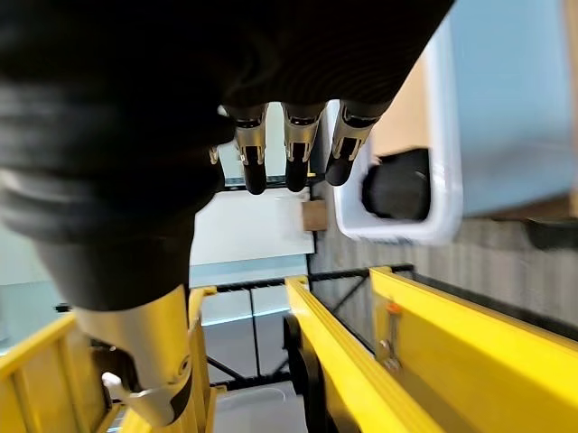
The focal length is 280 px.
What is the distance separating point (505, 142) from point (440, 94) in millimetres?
115

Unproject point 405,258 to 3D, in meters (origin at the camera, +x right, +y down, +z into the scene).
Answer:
(0.473, 0.097, 1.048)

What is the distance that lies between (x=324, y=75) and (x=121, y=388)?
0.313ft

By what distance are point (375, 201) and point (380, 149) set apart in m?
0.100

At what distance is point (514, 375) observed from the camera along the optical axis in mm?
502

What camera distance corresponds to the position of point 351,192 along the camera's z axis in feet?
2.113

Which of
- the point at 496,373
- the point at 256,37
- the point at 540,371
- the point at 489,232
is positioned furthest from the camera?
the point at 489,232

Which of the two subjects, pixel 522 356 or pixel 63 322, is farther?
pixel 63 322

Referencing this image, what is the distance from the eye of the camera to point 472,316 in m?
0.583

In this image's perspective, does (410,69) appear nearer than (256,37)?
No

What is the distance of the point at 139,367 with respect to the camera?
71 mm

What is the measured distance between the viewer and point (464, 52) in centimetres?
32.2

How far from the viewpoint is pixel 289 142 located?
15.0 cm

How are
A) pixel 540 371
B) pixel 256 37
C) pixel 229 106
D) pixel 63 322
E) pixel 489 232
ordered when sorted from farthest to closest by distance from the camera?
pixel 63 322 > pixel 489 232 > pixel 540 371 > pixel 229 106 > pixel 256 37

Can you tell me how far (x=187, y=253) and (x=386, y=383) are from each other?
17.08 inches

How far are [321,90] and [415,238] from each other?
1.219 ft

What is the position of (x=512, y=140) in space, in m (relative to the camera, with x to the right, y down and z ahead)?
(0.295, -0.115, 0.356)

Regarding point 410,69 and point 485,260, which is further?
point 485,260

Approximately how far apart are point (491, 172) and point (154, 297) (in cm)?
41.3

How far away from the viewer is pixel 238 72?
57 mm

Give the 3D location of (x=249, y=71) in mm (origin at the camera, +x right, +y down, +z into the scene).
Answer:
(-6, -34, 61)

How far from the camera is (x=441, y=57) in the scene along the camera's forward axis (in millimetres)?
315

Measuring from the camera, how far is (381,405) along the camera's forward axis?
369 mm
